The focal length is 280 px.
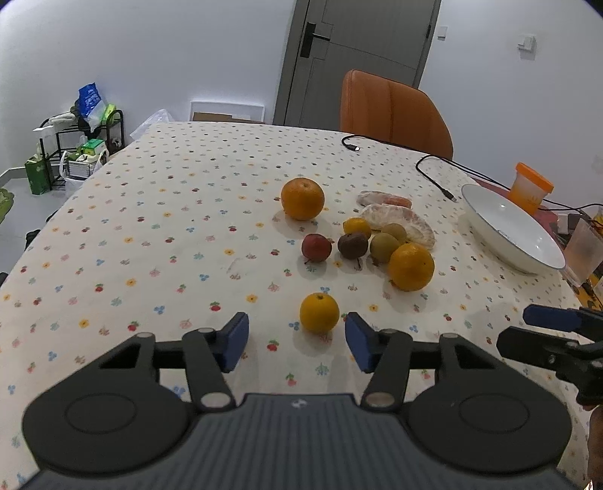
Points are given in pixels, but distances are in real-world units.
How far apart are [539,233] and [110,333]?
57.4 centimetres

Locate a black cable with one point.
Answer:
(446, 193)

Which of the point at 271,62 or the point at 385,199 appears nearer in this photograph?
the point at 385,199

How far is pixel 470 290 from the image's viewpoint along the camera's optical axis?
0.783 ft

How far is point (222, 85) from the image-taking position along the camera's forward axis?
56.28 inches

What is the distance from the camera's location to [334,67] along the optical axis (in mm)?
1421

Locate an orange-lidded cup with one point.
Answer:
[530,188]

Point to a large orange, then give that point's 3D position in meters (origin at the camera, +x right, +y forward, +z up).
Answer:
(411, 266), at (0.088, 0.207, -0.012)

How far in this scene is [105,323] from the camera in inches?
5.72

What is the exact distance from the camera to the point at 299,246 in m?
0.24

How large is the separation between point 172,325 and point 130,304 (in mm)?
36

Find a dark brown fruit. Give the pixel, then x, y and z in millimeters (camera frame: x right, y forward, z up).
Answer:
(352, 245), at (45, 233, 5)

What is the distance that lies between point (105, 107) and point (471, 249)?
1.94 metres

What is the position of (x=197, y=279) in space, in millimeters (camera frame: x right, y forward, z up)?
(-73, 193, -20)

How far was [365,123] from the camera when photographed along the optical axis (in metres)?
0.62

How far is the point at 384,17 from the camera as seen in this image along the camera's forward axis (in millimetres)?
1207

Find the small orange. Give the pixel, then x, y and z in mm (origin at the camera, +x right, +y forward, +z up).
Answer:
(319, 311), at (13, 168, -36)

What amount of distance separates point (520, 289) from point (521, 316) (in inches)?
2.15

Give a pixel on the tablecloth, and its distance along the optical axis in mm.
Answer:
[158,233], 221 mm

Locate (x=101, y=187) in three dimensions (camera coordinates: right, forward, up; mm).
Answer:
(-226, 257, 73)

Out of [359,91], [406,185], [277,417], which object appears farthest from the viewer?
[359,91]

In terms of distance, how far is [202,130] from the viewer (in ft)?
1.48

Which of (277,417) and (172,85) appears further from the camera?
(172,85)
